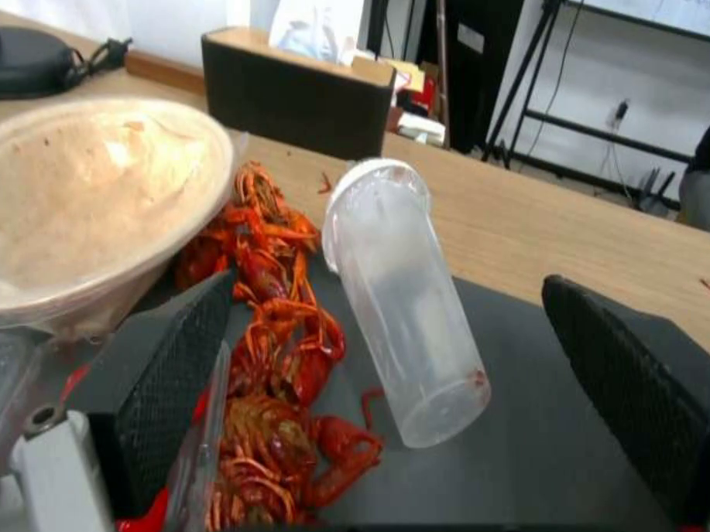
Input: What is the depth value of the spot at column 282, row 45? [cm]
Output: 47cm
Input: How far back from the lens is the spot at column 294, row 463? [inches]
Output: 8in
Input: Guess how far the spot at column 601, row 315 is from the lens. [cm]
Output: 9cm
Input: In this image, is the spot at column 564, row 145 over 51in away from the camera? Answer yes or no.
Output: yes
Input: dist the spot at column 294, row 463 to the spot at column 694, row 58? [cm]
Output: 275cm
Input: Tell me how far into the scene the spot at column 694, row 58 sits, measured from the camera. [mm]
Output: 2007mm
